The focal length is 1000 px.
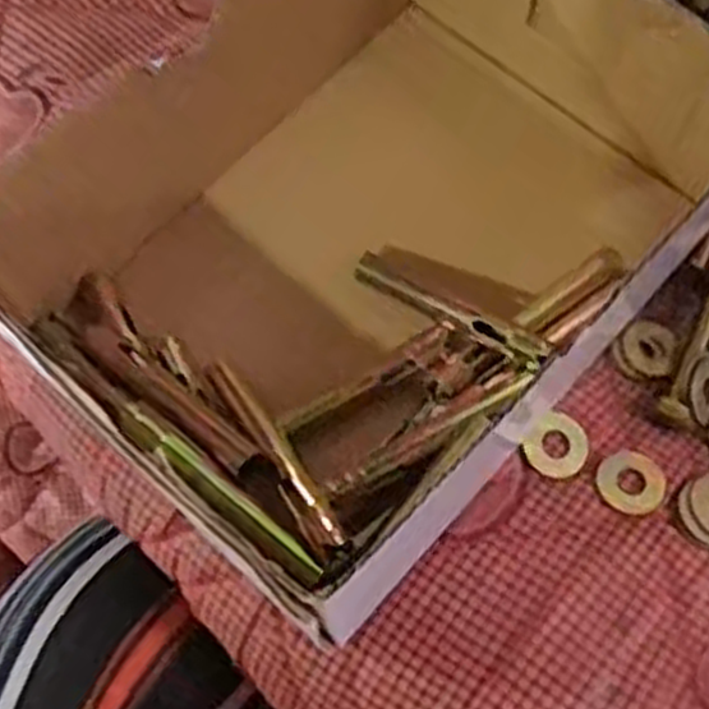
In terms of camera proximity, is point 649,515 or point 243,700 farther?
point 243,700

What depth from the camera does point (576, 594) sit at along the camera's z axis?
0.269 metres

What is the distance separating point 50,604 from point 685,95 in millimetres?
242

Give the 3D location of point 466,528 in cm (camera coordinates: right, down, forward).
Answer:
(3.1, 4.8, 27.9)

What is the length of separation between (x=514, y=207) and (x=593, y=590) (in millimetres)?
137

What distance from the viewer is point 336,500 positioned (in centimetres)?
26.4

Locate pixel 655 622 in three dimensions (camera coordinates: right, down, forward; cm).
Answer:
(8.1, 7.2, 26.8)

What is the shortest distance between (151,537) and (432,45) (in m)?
0.186

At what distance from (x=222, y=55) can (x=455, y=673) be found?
0.183 metres

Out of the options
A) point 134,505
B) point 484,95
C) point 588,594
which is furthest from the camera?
point 484,95

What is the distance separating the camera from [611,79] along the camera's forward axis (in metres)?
0.304

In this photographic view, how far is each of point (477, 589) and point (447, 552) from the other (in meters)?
0.013

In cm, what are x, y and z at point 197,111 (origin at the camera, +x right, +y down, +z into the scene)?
(-4.6, -7.2, 29.6)

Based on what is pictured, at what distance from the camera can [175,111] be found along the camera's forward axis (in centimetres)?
28.9

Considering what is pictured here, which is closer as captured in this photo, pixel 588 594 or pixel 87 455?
pixel 588 594

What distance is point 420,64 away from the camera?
0.342 m

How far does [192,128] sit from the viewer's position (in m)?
0.299

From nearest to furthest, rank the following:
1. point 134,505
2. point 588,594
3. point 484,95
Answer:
point 588,594 < point 134,505 < point 484,95

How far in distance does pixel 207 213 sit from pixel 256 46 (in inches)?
2.21

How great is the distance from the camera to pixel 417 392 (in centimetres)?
28.5

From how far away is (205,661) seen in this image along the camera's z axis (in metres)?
0.314

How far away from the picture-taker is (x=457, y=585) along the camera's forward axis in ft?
0.892
